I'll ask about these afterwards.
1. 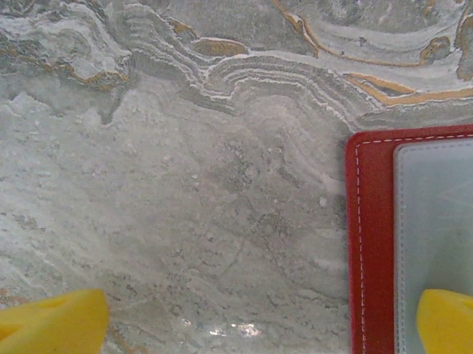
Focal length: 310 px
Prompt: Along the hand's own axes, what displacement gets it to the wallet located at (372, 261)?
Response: Right 3.5 centimetres; up 1.0 centimetres; forward 1.0 centimetres

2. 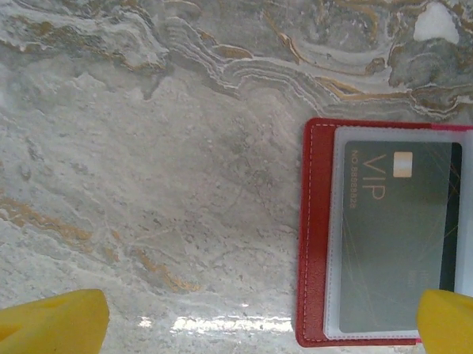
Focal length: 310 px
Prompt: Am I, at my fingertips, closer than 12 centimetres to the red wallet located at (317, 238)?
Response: Yes

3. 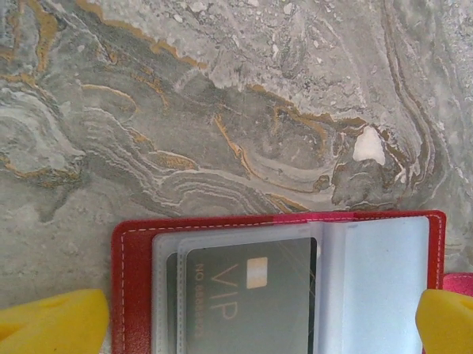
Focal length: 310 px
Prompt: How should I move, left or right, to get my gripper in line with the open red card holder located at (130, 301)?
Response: Left

